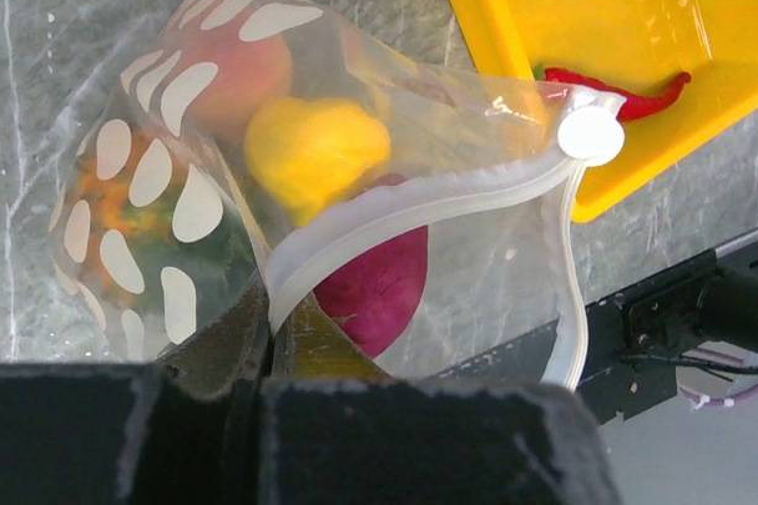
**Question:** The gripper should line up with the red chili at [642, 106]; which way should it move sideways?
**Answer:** right

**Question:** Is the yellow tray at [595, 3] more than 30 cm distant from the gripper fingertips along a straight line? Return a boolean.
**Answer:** true

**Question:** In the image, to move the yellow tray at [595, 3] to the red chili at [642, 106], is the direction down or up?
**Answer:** down

